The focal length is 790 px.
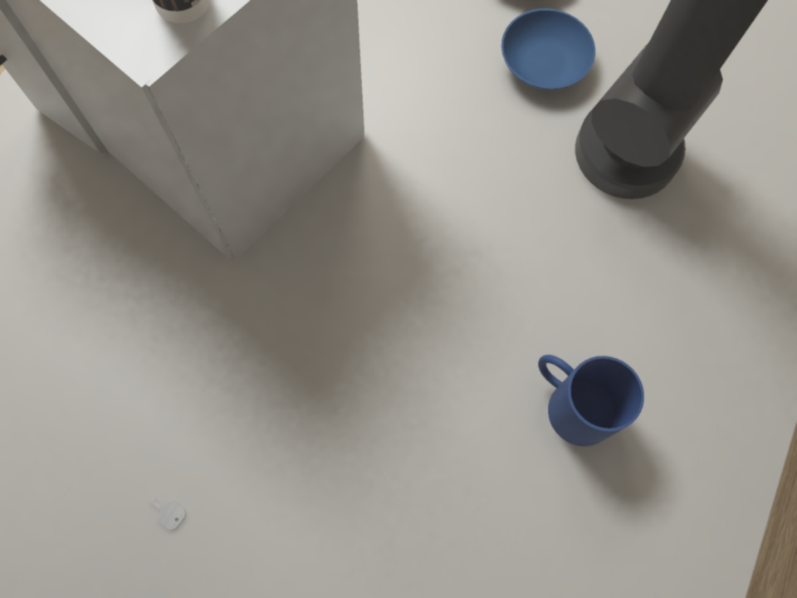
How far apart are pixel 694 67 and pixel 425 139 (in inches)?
14.49

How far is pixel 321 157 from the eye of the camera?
993mm

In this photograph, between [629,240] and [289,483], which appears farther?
[629,240]

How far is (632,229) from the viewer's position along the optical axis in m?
1.017

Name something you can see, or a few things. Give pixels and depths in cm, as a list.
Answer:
- mug [594, 398]: 94.1 cm

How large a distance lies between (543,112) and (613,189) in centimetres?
15.0

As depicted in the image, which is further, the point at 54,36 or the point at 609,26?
the point at 609,26

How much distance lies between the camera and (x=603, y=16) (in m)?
1.124

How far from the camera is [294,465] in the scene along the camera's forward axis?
36.04 inches

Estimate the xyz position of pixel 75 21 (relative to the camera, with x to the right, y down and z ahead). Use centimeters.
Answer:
(-26.9, -23.1, 65.4)

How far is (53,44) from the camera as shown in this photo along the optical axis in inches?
30.00

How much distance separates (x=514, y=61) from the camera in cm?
108.6

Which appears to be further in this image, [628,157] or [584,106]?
[584,106]

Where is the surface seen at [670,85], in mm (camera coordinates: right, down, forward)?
(291, -228, 840)

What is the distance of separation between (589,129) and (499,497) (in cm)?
48.4

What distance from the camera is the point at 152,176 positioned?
93.9 cm

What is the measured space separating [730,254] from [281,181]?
22.67 inches

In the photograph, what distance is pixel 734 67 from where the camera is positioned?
3.604 feet
